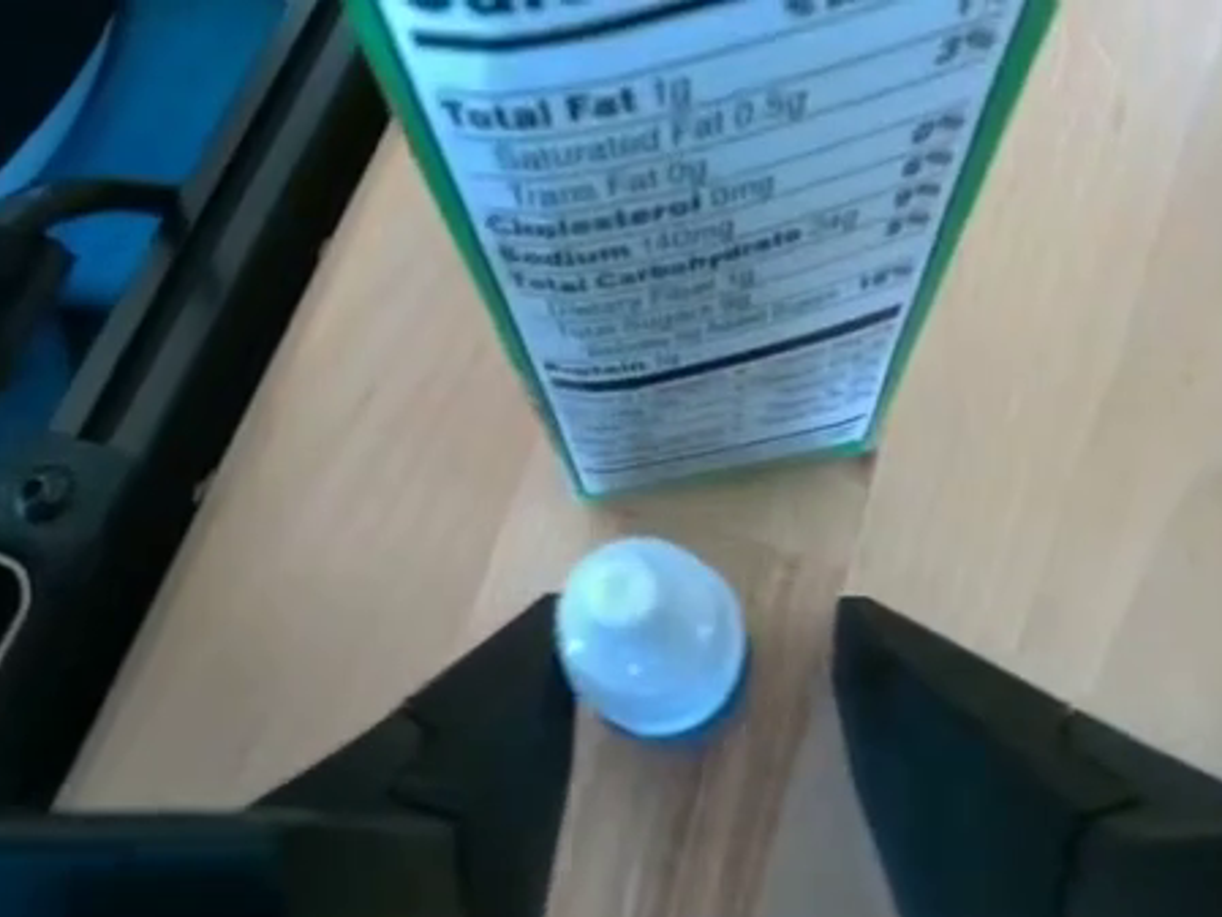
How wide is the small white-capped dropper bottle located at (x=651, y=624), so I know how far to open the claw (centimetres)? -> 1.9 centimetres.
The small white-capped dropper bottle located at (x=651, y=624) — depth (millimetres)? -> 85 millimetres.
